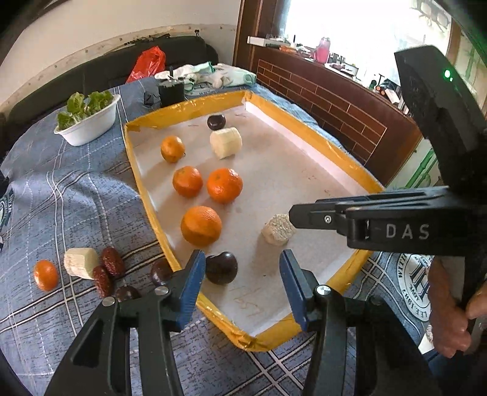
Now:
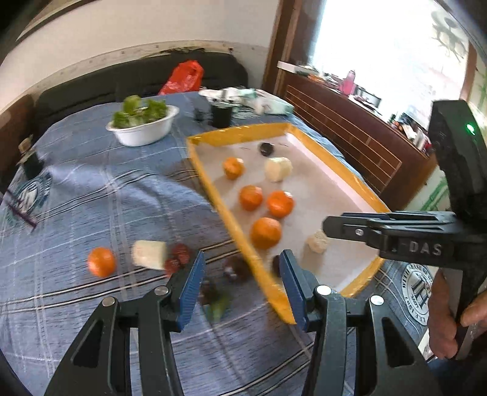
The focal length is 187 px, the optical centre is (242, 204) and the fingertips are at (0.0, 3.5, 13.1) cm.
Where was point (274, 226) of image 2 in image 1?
[208, 216]
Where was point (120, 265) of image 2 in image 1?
[63, 276]
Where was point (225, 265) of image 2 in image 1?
[152, 271]
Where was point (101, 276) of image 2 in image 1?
[46, 290]
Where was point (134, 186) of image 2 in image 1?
[73, 188]
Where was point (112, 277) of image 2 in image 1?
[57, 289]
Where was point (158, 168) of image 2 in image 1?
[100, 164]
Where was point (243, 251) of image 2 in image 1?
[165, 253]
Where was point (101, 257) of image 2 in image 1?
[42, 271]
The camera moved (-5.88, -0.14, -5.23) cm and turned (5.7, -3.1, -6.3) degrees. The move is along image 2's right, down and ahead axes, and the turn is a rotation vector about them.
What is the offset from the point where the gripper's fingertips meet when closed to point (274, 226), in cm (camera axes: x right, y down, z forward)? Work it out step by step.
Match in image 1: (208, 216)
Lens distortion: small
Corrected for the turn = (208, 216) rotated by (-5.7, 3.1, 6.3) degrees = (216, 231)
Shift in x = 216 - 274 = -58 px
Pixels from centre = 216 - 242 = -26 px
Depth = (focal length * move right - pixels from centre * move ahead) / shift = (187 * (-5.88) - (-26) * (-5.23)) / (-58) = (-1099.56 - 135.98) / (-58) = -1235.54 / (-58) = 21.3 cm
Right of the camera = (x - centre x) * depth / focal length = (274 - 242) * 21.3 / 187 = 3.6 cm
Down from the camera = (y - centre y) * depth / focal length = (226 - 204) * 21.3 / 187 = 2.5 cm
From the fingertips = (right, down, depth) - fingertips = (3.6, 2.5, 21.3) - (0.0, 3.5, 13.1) = (3.6, -1.0, 8.2) cm
Between the fingers? no
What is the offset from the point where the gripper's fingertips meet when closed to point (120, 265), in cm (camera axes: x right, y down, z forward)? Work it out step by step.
Match in image 1: (63, 276)
Lens distortion: too large to triangulate
Depth by eye ~ 17.9 cm
Right of the camera ~ -14.4 cm
Down from the camera ~ 7.2 cm
From the fingertips = (right, down, depth) - fingertips = (-14.4, 7.2, 17.9) - (0.0, 3.5, 13.1) = (-14.4, 3.7, 4.8) cm
Between the fingers? no
